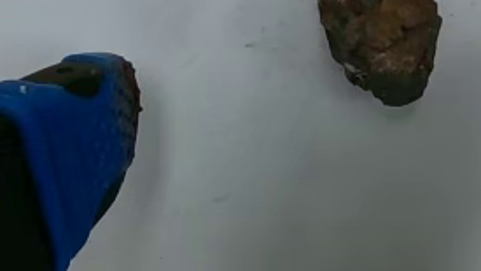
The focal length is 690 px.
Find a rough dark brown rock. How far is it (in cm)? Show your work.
Position in the image: (380, 21)
Edge pixels: (320, 12), (435, 55)
Size in pixels = √((435 - 320)² + (55 - 12)²) = 123 px
Physical size ≈ 2.0 cm
Distance = focal length · physical size / size in pixels = 690 · 2.0 / 123 = 11.2 cm
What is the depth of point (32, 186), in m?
0.09
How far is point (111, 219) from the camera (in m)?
0.14
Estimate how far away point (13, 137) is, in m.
0.09
